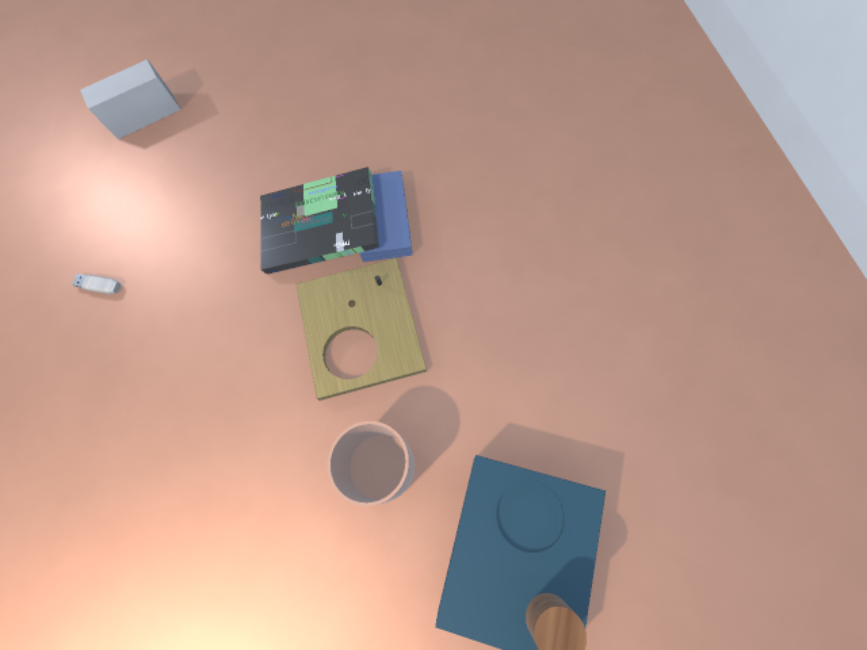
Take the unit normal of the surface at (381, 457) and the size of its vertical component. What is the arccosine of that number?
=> 0°
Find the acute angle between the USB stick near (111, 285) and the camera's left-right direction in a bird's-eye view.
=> 12°
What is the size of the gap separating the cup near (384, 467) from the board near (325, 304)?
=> 39 millimetres
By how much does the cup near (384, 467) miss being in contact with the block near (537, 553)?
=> 43 millimetres
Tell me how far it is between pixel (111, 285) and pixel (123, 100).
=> 196 millimetres
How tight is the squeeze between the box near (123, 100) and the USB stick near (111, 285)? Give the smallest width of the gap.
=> 163 millimetres
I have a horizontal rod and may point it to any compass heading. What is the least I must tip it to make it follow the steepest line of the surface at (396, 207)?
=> 0°
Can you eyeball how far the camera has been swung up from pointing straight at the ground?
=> 20°
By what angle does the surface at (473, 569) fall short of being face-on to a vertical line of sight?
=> 0°
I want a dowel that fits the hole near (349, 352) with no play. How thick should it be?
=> 48 millimetres
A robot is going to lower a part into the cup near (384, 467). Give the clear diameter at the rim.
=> 53 millimetres
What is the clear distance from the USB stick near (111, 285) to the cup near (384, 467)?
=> 276 millimetres
